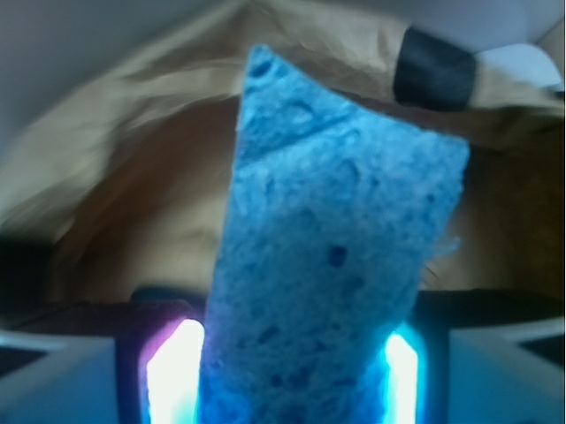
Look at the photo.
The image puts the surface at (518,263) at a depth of 16 cm.
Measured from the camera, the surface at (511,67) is 17 cm away.
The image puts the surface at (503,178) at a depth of 16 cm.
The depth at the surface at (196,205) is 17 cm.
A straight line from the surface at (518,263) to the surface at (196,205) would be 19 cm long.
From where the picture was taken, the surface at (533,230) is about 15 cm away.
